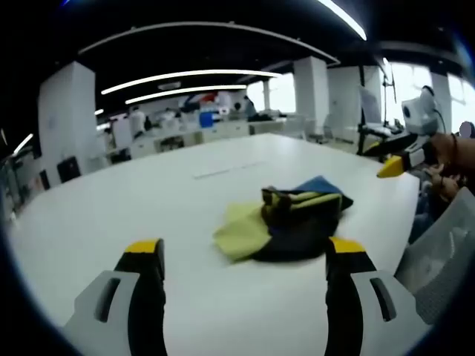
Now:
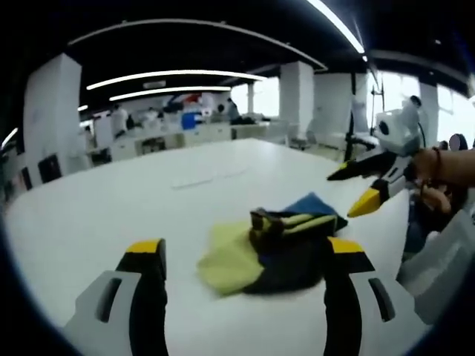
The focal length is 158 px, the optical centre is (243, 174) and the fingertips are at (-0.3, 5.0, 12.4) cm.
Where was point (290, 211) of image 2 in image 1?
[298, 190]
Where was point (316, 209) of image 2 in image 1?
[322, 188]
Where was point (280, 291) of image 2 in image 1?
[285, 260]
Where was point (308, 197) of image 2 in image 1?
[316, 179]
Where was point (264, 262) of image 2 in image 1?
[273, 232]
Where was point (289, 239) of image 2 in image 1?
[296, 213]
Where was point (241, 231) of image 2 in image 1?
[254, 208]
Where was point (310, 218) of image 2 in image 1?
[316, 195]
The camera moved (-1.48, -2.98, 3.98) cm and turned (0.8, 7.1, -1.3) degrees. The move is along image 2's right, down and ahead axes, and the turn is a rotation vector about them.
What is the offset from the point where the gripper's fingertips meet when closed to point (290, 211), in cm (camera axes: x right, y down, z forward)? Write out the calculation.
Same point in image 1: (298, 190)
Lens distortion: too large to triangulate
Estimated depth ~ 26.4 cm
Right of the camera ~ 8.2 cm
Down from the camera ~ 6.6 cm
Offset = (right, down, depth) - fingertips = (8.2, 6.6, 26.4) - (-0.3, 5.0, 12.4) = (8.5, 1.6, 14.0) cm
Would the fingertips close on that exact spot? no
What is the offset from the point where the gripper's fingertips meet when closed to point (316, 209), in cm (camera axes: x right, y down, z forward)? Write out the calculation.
Same point in image 1: (322, 188)
Lens distortion: too large to triangulate
Estimated depth ~ 26.3 cm
Right of the camera ~ 13.4 cm
Down from the camera ~ 6.5 cm
Offset = (right, down, depth) - fingertips = (13.4, 6.5, 26.3) - (-0.3, 5.0, 12.4) = (13.7, 1.5, 13.9) cm
Would the fingertips close on that exact spot? no
